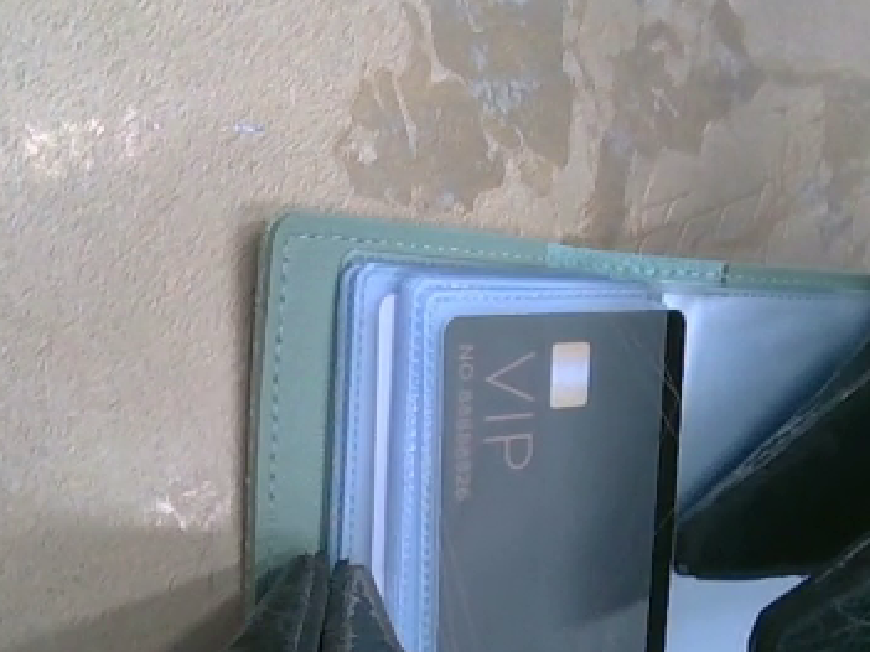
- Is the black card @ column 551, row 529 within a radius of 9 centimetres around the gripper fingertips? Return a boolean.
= true
